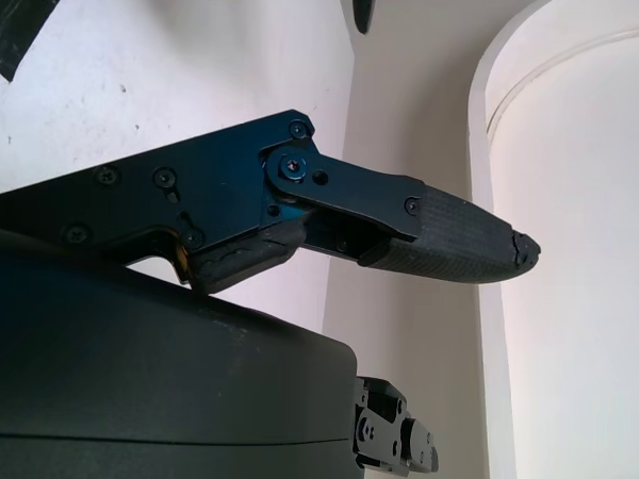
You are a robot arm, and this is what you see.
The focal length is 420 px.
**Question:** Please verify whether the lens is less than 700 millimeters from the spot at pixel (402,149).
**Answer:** no

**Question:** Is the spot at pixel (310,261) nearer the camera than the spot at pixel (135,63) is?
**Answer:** no

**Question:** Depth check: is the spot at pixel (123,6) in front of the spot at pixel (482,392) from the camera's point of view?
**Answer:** yes

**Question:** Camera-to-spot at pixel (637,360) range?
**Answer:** 723 millimeters, roughly.

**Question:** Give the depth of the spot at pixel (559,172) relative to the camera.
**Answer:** I'd say 947 millimeters.

